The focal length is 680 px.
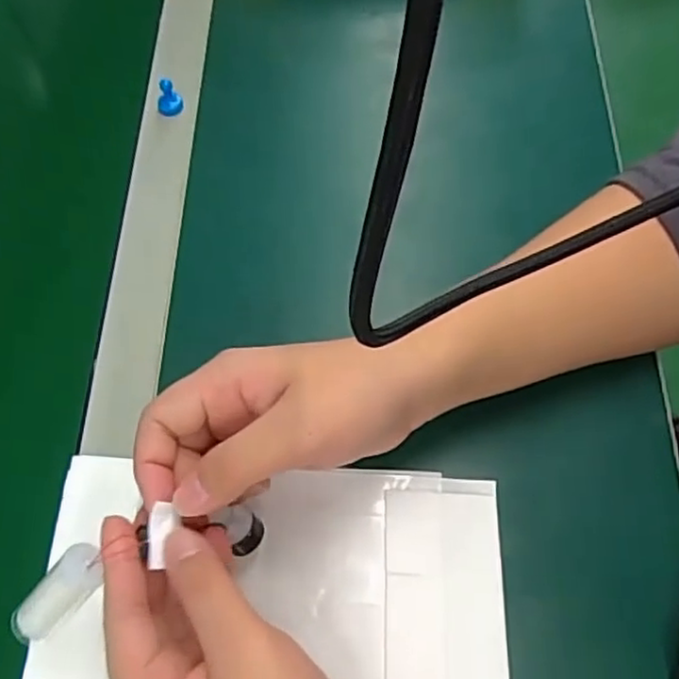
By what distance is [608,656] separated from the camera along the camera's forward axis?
0.34 m

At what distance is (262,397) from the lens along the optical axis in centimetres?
29.1

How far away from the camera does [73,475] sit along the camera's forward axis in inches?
14.36

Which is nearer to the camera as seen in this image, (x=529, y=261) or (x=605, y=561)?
(x=529, y=261)

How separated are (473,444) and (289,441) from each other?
0.14 metres

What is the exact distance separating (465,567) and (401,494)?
49mm

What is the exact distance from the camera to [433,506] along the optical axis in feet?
1.21

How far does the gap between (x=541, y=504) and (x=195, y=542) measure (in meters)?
0.19

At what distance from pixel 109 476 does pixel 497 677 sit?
8.97 inches

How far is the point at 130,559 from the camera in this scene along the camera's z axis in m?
0.28

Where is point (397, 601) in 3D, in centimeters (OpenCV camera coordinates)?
(2.9, 13.5, 34.2)

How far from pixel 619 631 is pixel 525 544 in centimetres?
5.8

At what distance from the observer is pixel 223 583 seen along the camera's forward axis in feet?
0.86

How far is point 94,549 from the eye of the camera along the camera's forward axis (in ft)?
0.92

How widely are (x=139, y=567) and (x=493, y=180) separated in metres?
0.36

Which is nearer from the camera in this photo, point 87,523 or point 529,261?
point 529,261

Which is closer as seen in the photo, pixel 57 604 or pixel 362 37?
pixel 57 604

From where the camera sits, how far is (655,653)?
0.34m

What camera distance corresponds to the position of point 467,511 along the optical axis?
1.205 ft

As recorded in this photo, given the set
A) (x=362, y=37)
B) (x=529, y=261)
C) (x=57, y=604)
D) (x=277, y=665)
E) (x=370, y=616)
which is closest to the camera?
(x=529, y=261)

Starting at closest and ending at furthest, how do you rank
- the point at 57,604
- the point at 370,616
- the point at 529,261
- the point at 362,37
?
the point at 529,261, the point at 57,604, the point at 370,616, the point at 362,37

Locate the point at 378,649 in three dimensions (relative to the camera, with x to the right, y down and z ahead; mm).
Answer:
(19, 155, 332)

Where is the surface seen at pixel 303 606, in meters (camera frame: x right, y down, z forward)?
(-0.019, 0.136, 0.334)
